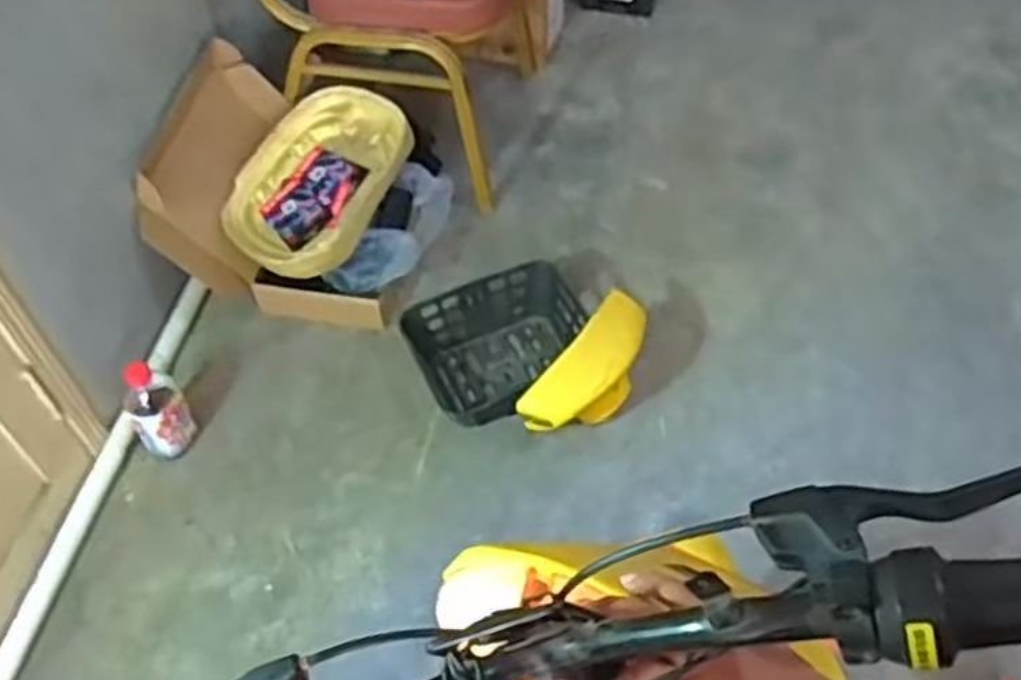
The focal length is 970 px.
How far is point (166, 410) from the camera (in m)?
1.594
